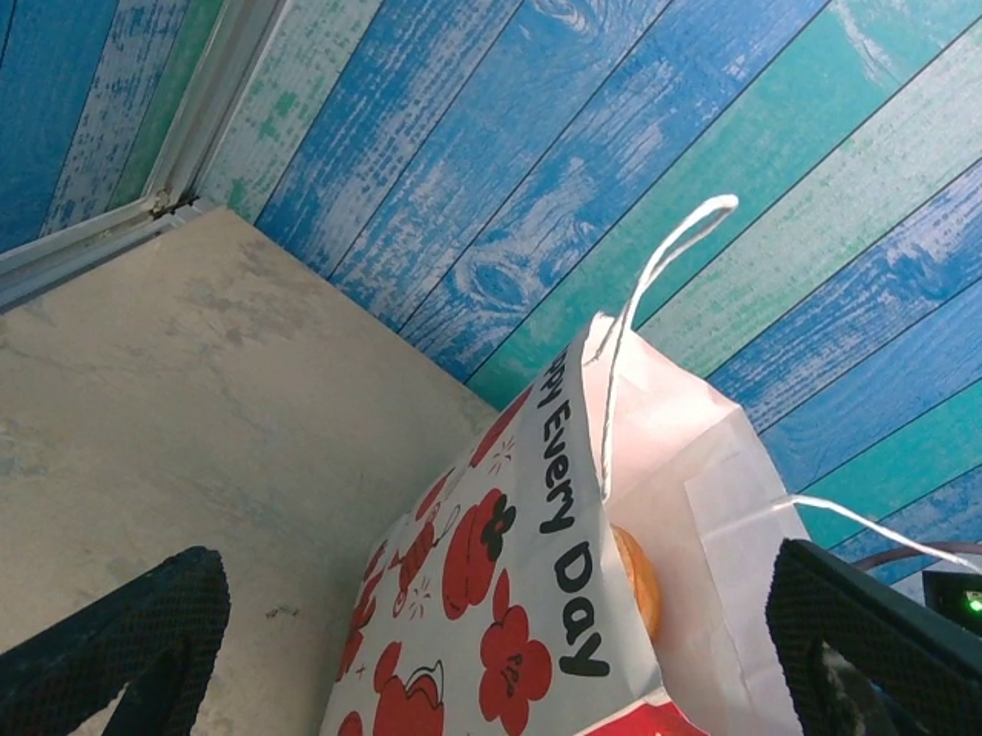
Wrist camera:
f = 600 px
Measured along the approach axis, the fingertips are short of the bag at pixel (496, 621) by 3.3 in.
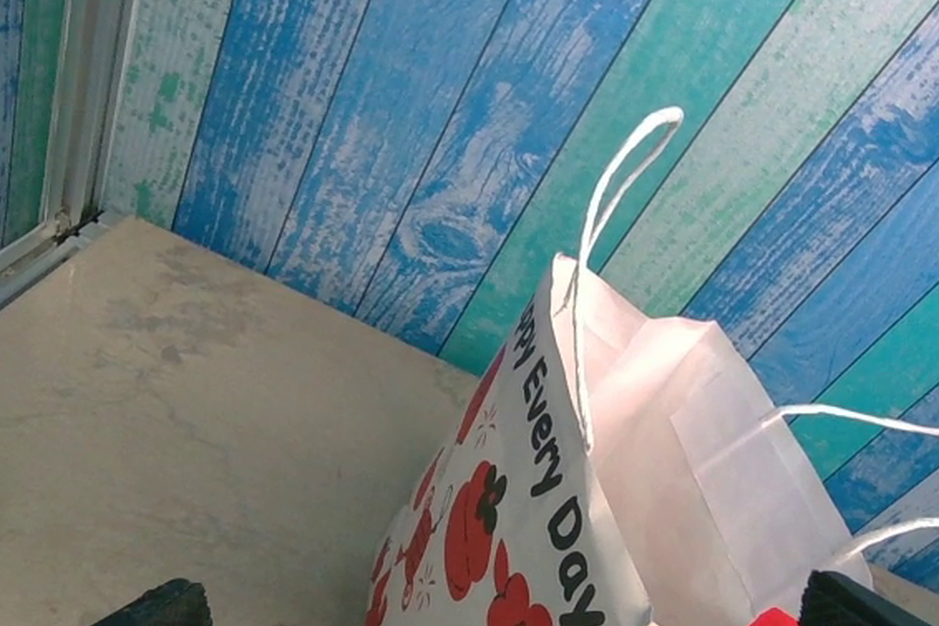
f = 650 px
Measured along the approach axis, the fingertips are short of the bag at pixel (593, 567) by 2.9 in.
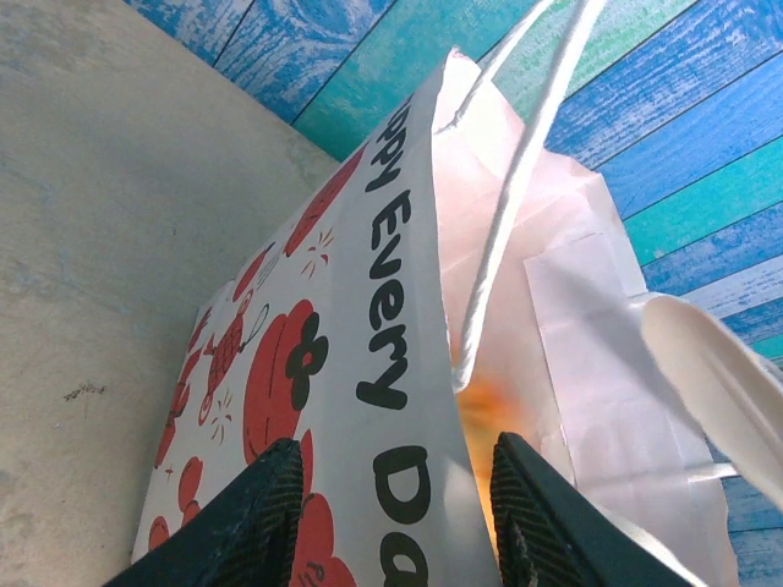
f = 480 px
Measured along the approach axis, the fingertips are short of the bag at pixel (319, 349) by 2.2 in.
